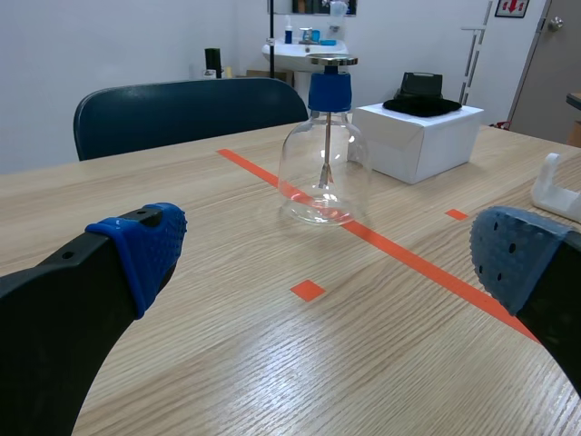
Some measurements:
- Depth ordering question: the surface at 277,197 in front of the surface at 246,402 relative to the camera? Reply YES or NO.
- NO
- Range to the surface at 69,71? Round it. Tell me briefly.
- Approximately 43 in.
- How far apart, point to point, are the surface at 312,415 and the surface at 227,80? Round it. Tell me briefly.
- Approximately 25 in.
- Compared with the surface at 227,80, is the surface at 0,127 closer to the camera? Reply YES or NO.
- NO
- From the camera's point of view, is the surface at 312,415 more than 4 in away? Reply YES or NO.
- YES
